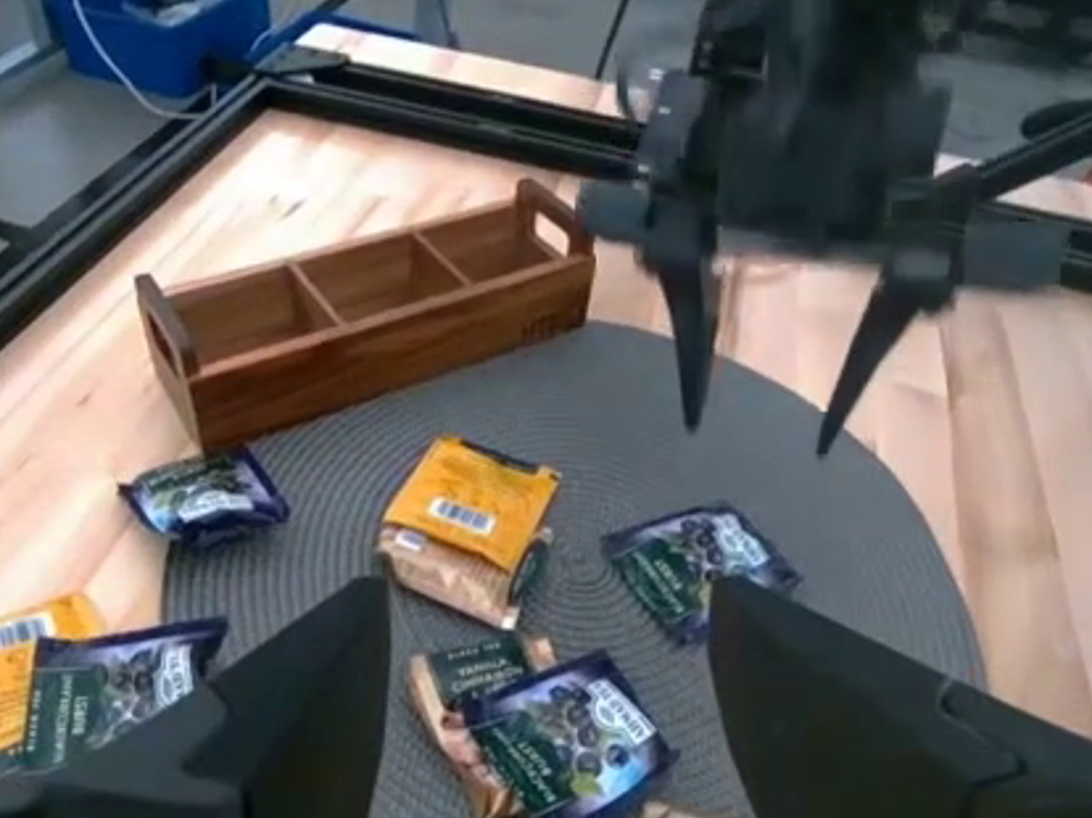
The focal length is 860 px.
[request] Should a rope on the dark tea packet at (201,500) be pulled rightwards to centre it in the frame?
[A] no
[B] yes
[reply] [B] yes
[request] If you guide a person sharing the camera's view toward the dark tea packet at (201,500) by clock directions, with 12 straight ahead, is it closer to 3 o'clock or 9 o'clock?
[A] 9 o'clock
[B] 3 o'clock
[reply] [A] 9 o'clock
